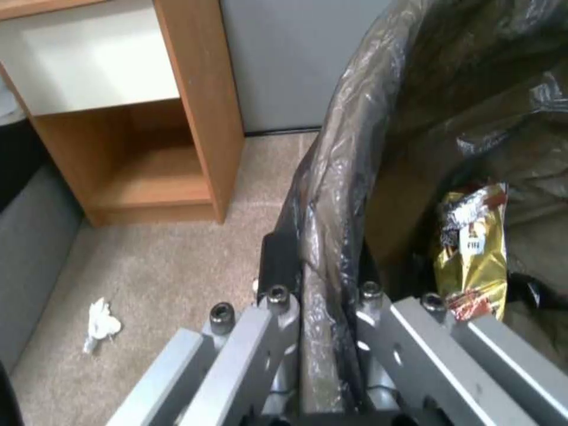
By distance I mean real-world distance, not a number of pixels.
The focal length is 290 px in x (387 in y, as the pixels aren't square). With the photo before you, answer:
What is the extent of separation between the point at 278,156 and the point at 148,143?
1.419ft

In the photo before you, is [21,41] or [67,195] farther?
[67,195]

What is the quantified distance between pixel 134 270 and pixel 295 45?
63.5 centimetres

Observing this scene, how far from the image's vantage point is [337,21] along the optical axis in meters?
0.789

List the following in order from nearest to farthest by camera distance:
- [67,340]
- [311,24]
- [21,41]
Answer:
[21,41]
[67,340]
[311,24]

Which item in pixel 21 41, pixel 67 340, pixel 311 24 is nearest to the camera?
pixel 21 41

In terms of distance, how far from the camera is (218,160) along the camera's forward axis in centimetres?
76.2

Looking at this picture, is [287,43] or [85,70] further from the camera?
[287,43]

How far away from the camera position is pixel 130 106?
3.223ft

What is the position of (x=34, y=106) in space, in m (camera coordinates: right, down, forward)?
(-0.559, -0.186, 0.649)

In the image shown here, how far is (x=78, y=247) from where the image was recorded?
0.816 meters

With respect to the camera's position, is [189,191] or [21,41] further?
[189,191]

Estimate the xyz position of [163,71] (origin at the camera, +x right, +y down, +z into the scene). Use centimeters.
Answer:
(-23.5, -21.4, 57.0)

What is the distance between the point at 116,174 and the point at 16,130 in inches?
9.89

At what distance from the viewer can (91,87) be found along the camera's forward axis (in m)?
0.607

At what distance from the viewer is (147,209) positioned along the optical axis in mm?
814

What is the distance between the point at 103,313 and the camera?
673 mm

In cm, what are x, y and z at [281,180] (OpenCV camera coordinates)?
(-0.4, -7.8, 85.9)

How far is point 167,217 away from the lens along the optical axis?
2.693 ft

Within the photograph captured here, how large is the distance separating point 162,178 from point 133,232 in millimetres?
139

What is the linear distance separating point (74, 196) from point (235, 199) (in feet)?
1.426

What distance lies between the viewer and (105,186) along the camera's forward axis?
0.856 m

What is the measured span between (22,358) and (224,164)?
1.851ft
